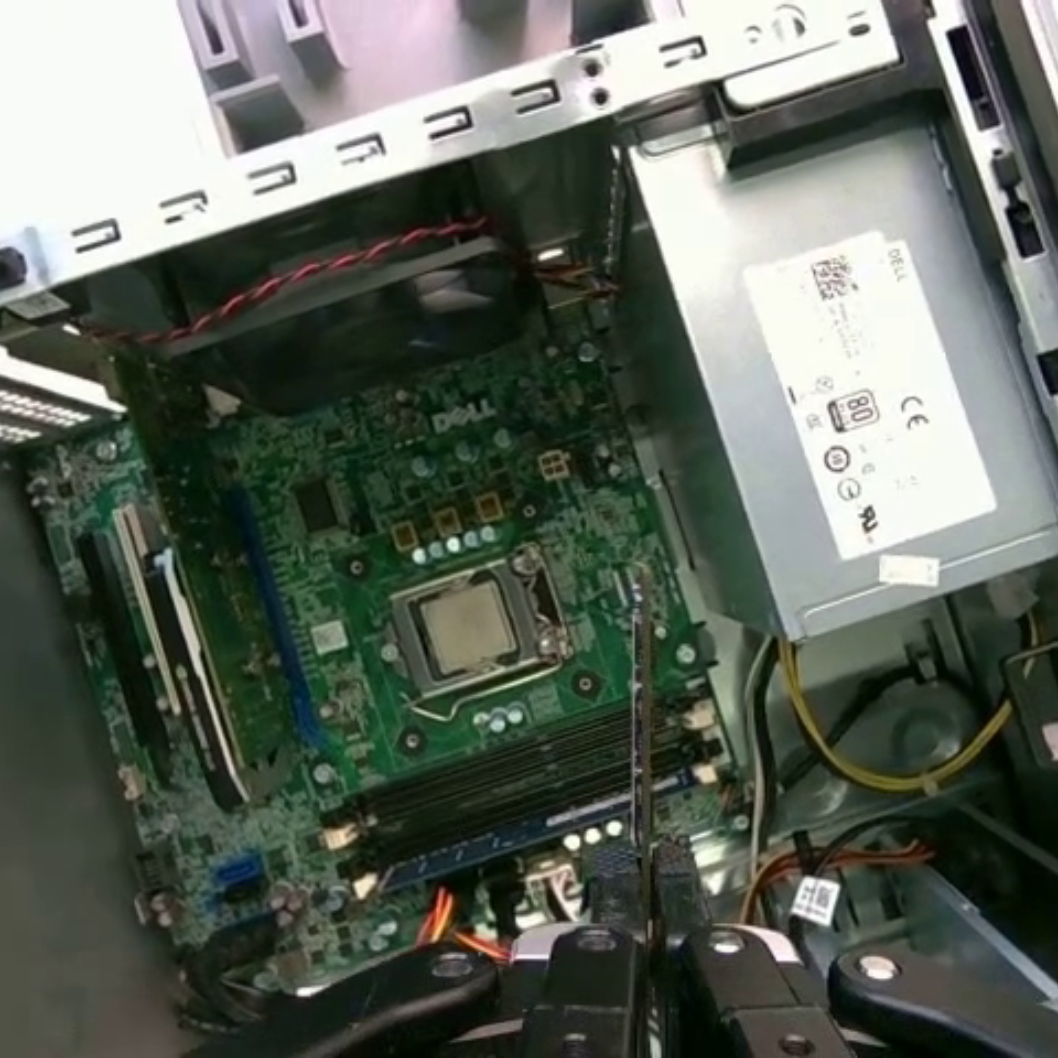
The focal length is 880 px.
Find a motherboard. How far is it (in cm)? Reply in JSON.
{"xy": [355, 611], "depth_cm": 35.9}
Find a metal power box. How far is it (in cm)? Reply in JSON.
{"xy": [849, 428], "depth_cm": 22.2}
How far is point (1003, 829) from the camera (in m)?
0.33
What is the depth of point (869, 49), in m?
0.21
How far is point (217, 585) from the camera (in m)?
0.31
